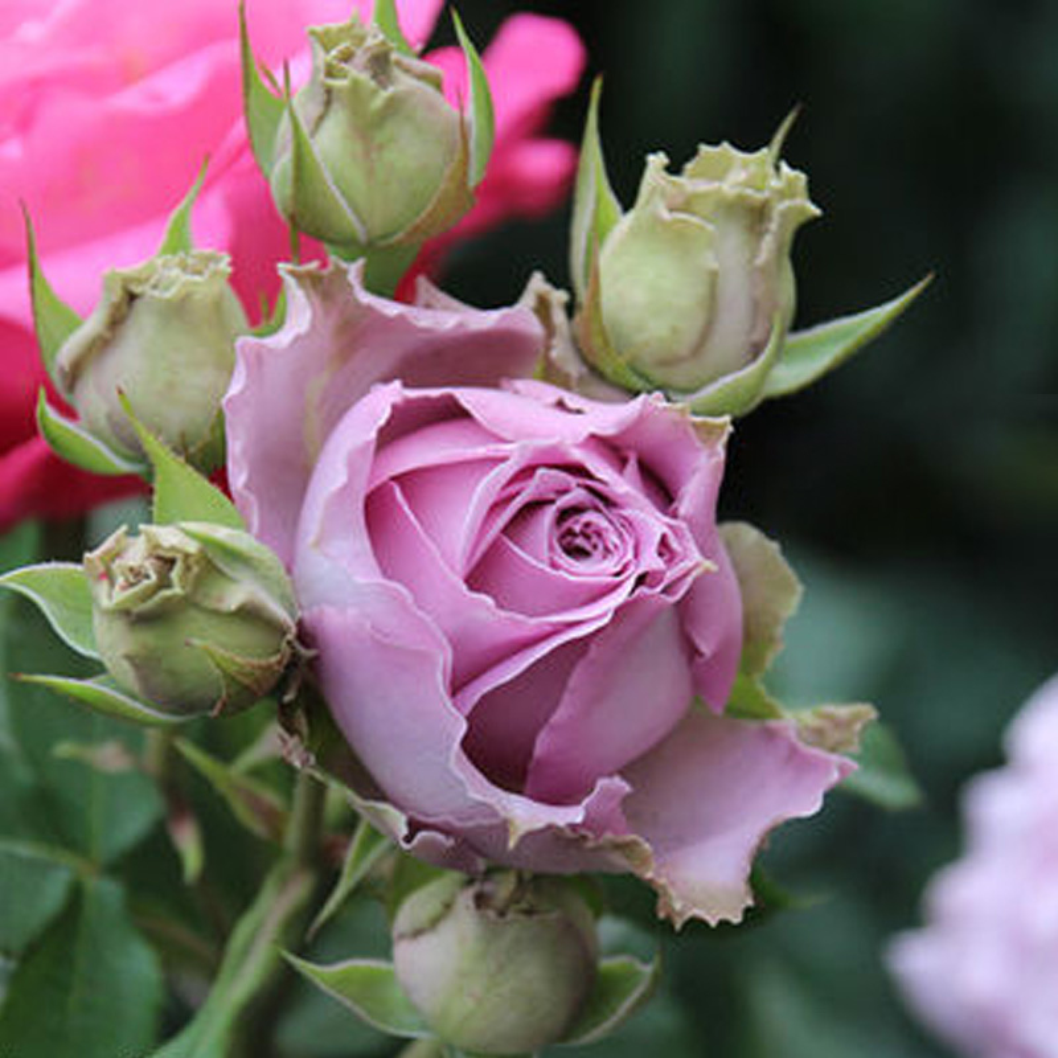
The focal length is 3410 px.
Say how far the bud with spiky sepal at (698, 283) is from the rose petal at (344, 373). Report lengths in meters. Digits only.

0.036

